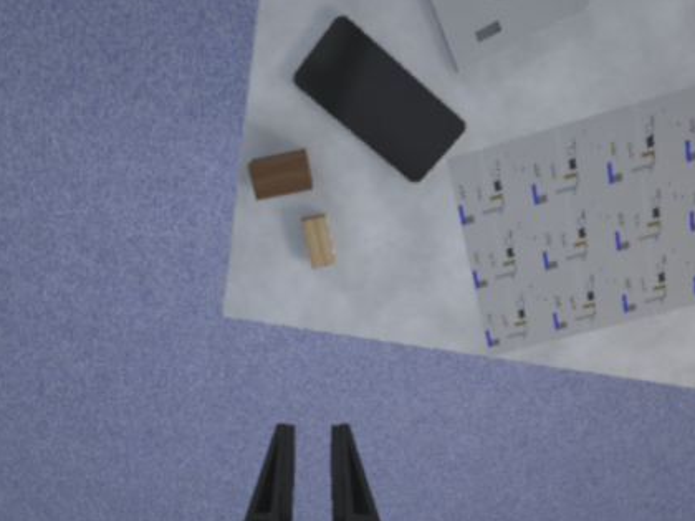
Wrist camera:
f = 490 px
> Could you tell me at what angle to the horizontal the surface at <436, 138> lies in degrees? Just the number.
0
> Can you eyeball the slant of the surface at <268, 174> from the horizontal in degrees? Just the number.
0
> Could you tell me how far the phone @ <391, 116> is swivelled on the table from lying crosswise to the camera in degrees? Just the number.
40
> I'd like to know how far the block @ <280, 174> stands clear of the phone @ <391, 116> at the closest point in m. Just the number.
0.034
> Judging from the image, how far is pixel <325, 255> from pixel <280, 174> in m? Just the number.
0.090
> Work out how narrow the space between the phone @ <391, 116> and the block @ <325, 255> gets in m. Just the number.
0.069
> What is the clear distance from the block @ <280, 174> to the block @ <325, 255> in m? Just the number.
0.031
